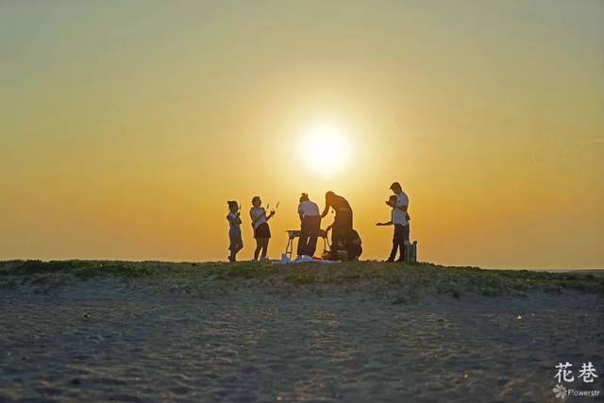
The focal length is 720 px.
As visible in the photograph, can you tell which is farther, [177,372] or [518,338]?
[518,338]

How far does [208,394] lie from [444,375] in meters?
3.43

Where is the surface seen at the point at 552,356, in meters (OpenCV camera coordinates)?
(4.01, 2.48, 11.50)

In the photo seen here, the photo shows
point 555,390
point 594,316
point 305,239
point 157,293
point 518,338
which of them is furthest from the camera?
point 305,239

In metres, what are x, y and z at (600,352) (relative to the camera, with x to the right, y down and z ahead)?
(4.81, 2.43, 11.59)

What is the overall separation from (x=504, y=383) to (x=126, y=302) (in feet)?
37.8

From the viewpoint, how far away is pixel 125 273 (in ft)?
74.8

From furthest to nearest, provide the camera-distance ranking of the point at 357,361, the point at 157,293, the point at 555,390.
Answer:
the point at 157,293 → the point at 357,361 → the point at 555,390

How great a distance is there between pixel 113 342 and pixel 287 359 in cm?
339

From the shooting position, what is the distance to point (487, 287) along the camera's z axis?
2055 cm

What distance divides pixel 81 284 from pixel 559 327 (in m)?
13.6

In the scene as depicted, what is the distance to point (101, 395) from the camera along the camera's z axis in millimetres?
9195

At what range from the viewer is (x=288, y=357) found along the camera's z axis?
11.6 metres

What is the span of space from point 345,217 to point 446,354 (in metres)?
12.8

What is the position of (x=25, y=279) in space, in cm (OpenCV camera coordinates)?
(-852, 241, 2211)

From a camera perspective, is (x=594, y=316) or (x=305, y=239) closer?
(x=594, y=316)

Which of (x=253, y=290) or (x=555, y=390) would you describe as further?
(x=253, y=290)

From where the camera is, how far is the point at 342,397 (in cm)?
930

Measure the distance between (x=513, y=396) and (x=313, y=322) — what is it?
6.37 meters

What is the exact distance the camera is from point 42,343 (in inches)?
493

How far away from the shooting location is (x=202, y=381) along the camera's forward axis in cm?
1002

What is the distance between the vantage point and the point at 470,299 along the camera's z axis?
63.4 ft

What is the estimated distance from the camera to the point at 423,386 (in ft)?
32.1
